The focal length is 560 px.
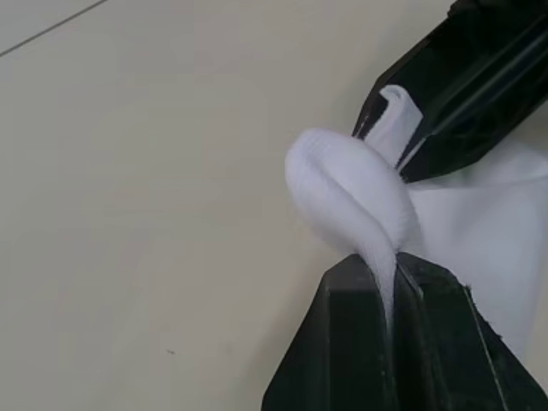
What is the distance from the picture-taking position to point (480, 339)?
66mm

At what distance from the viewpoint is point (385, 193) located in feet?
0.331

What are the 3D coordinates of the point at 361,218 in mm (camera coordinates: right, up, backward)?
(15, -2, -95)

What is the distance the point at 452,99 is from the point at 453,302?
120mm

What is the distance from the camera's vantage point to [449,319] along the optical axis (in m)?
0.069

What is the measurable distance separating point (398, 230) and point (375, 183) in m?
0.010

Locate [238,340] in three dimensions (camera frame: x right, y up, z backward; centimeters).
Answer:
(-1.1, -4.2, -17.4)

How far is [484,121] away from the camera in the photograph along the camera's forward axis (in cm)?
17.6

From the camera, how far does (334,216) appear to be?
0.096 metres

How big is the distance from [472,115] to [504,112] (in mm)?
14

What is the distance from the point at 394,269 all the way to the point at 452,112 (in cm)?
10.5

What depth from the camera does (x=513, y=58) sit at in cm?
17.4

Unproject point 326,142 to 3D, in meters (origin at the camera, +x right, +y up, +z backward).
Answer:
(0.011, 0.013, -0.114)

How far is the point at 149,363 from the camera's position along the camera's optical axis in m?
0.173

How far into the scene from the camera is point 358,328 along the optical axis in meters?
0.068

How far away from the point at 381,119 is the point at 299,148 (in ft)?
0.295

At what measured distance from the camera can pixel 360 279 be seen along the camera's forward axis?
78mm
